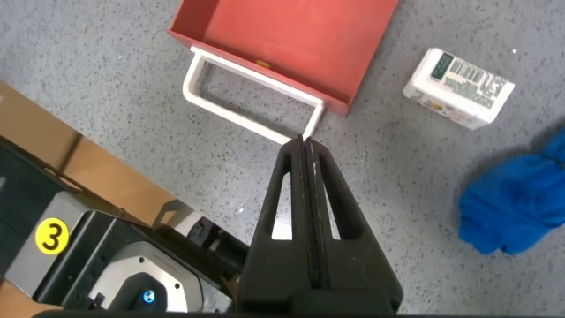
Operator: How far apart, point to point, are the white handle located at (252, 111) and point (408, 71)? Round it.
Robot: 18 cm
Operator: What distance is the white handle located at (252, 111) from the camera at? Round it.
Robot: 34 cm
Operator: distance from point (232, 205) to point (290, 123)? Round it.
Robot: 12 cm
